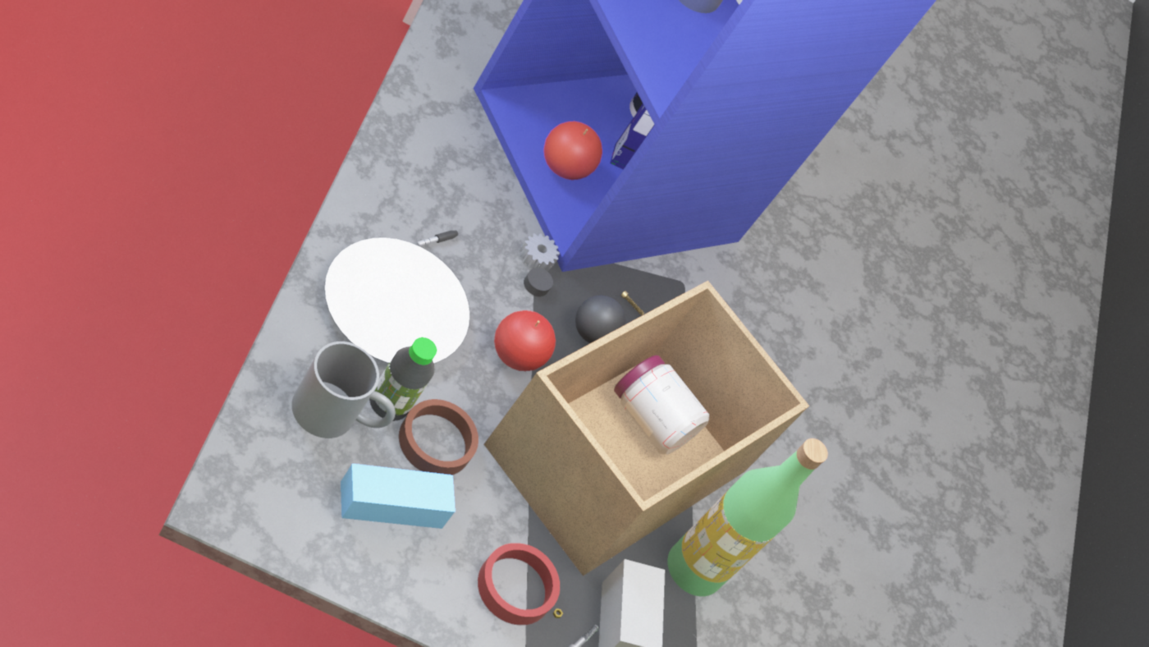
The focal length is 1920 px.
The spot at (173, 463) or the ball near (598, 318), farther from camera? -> The spot at (173, 463) is the farther one.
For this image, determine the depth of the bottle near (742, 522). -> Depth: 2.20 m.
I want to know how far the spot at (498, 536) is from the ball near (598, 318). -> Around 0.33 m.
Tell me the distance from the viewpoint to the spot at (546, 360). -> Roughly 2.38 m.
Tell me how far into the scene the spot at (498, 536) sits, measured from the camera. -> It's about 2.26 m away.
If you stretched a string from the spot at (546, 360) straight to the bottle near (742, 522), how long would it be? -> I get 0.34 m.
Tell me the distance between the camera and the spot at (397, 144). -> I'd estimate 2.53 m.
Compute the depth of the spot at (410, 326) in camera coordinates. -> Approximately 2.37 m.
